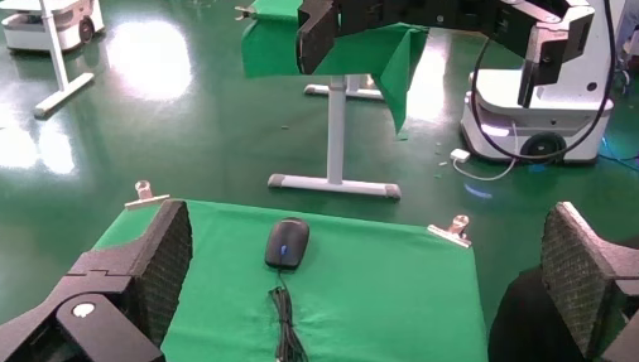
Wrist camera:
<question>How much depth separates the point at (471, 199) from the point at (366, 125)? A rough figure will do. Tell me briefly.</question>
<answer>Estimated 0.5 metres.</answer>
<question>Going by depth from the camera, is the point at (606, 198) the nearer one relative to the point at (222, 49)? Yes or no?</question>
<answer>yes</answer>
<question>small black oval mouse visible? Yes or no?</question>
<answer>yes</answer>
